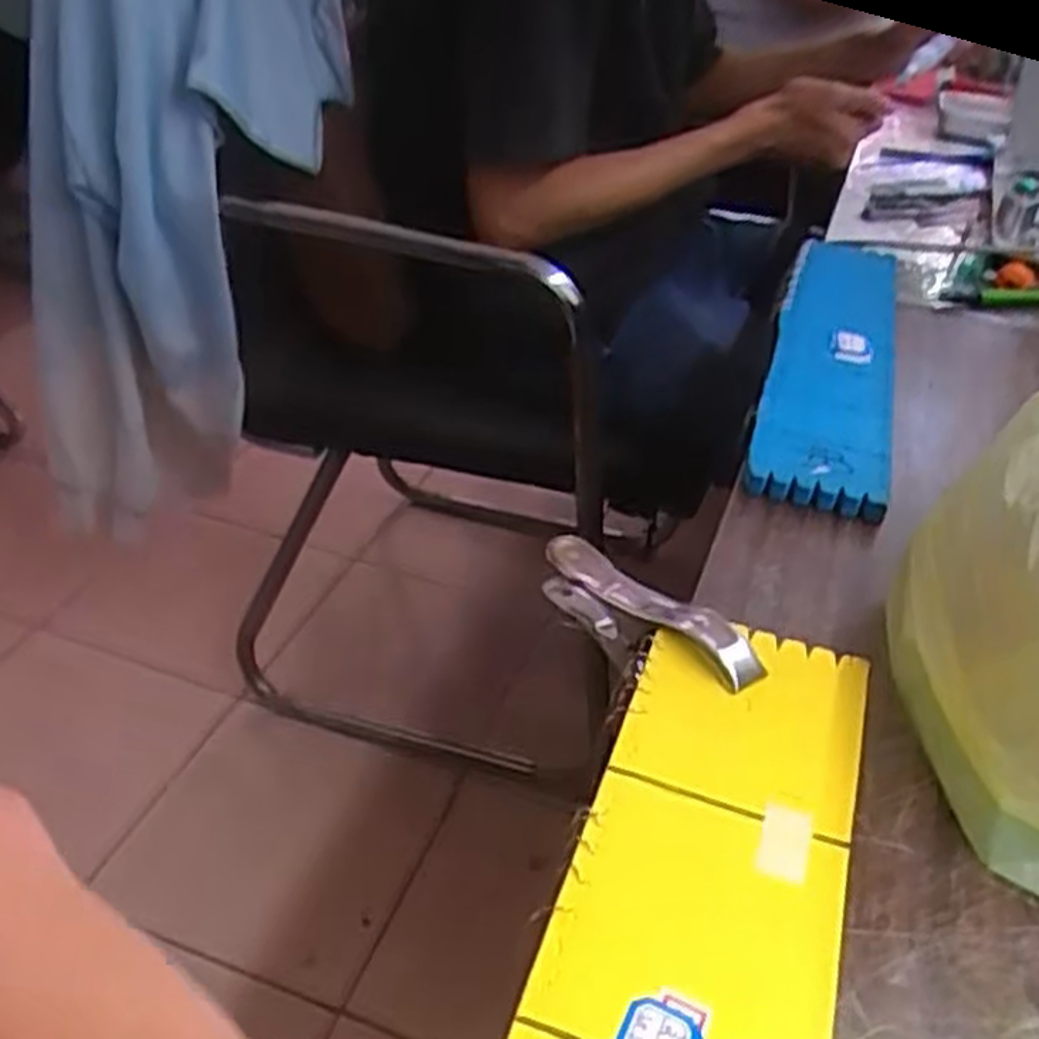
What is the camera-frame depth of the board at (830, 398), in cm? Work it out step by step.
Edges: (870, 249), (811, 506)
Real size parallel to the image plane: about 16.2 cm
Size in the image = sqrt((870 - 811)^2 + (506 - 249)^2) = 264 px
Focal length: about 1010 px
Distance = focal length * real size / size in the image = 1010 * 16.2 / 264 = 62.0 cm
